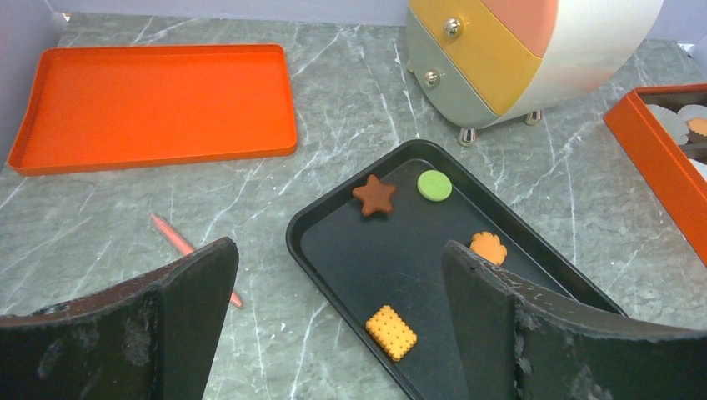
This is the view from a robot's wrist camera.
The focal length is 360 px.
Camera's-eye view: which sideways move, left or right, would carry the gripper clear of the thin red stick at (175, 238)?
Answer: right
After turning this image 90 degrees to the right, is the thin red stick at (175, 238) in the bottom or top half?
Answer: top
